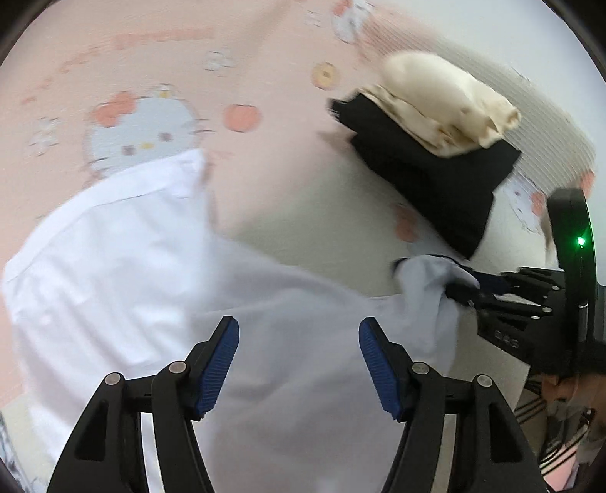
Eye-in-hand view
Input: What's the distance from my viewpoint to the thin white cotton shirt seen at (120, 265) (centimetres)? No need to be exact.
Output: 19 centimetres
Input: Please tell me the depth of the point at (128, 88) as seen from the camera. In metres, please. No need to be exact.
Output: 0.21 metres
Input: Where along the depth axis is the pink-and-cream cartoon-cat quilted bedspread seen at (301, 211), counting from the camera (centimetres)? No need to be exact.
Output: 26 centimetres
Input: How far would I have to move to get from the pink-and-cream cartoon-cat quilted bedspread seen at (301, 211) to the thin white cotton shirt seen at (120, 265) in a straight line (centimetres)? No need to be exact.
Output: 20 centimetres
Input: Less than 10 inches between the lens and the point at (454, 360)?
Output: Yes
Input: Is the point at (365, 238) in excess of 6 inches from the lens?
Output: Yes
